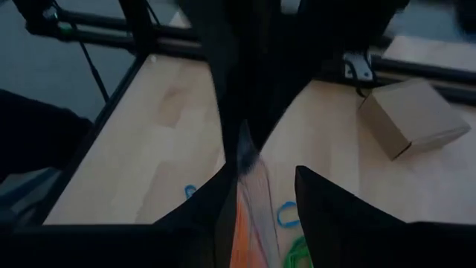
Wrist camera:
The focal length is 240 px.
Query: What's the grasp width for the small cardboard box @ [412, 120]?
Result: 11.7 cm.
